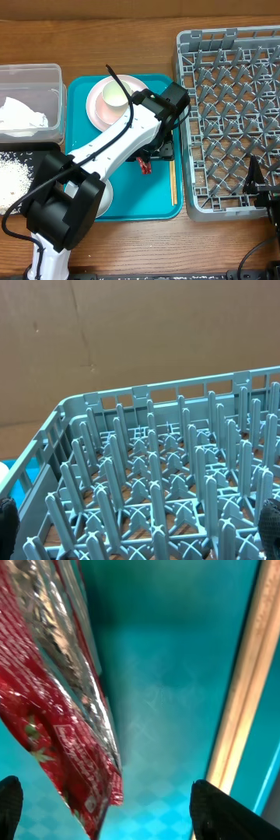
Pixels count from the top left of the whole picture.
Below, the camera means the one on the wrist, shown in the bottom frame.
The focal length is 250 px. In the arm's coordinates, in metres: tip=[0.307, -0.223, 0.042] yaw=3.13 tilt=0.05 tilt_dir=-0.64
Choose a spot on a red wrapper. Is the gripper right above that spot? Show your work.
Red wrapper: at (36, 677)
Going straight down, the gripper lands at: (106, 764)
Offset right in the picture ≈ -0.023 m
Offset up in the picture ≈ 0.044 m
Picture right, in the arm's axes = (cos(yaw), sin(yaw)) = (cos(3.13), sin(3.13)) = (-1.000, 0.012)
Picture up, in the arm's axes = (-sin(yaw), cos(yaw)) = (-0.012, -1.000)
Move = offset right * picture right + offset up * picture up = -0.023 * (-1.000, 0.012) + 0.044 * (-0.012, -1.000) = (0.022, -0.044) m
New position = tip + move = (0.307, -0.223) + (0.022, -0.044) = (0.329, -0.267) m
Length of the move = sqrt(0.022^2 + (-0.044)^2) = 0.049 m
Lined up (within 0.02 m)? 0.049 >= 0.02, so no
